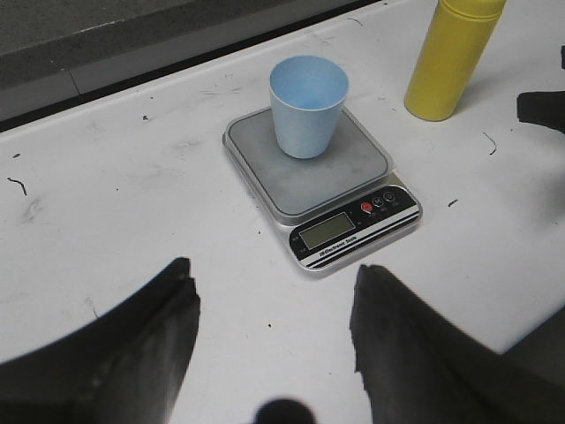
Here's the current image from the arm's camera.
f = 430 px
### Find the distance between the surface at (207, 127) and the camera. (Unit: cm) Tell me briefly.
Maybe 52.7 centimeters.

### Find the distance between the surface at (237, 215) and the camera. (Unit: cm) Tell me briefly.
Maybe 45.6 centimeters.

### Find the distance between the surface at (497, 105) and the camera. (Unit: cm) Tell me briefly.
Maybe 56.5 centimeters.

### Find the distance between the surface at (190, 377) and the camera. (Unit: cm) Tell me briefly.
Maybe 36.1 centimeters.

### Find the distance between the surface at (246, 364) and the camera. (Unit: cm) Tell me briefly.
Maybe 36.9 centimeters.

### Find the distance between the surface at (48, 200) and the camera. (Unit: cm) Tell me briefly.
Maybe 46.0 centimeters.

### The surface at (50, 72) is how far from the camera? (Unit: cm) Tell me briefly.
49.2 centimeters, roughly.

